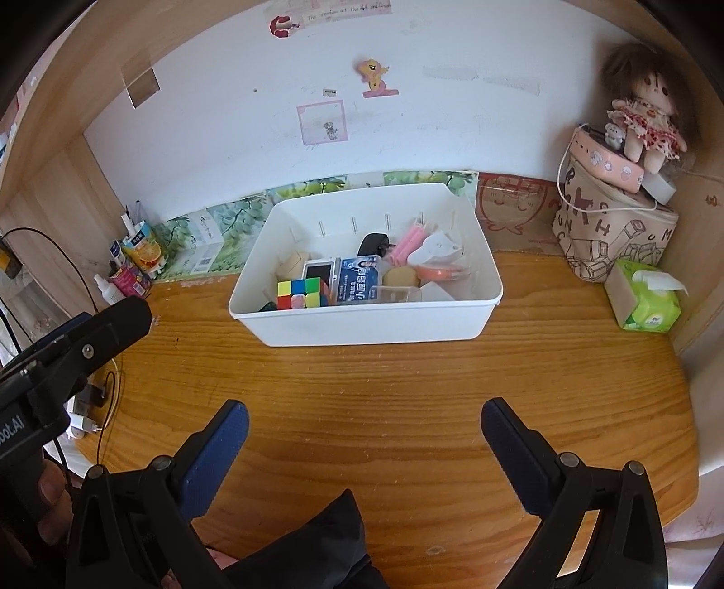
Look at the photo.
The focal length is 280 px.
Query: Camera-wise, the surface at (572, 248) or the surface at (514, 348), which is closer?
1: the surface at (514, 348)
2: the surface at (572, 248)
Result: 1: the surface at (514, 348)
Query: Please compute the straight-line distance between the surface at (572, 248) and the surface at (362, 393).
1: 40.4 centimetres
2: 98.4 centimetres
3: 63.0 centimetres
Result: 1: 40.4 centimetres
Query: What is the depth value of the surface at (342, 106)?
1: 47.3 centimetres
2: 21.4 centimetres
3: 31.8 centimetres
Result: 3: 31.8 centimetres
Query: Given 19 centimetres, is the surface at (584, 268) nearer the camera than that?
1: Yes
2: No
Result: 2: No
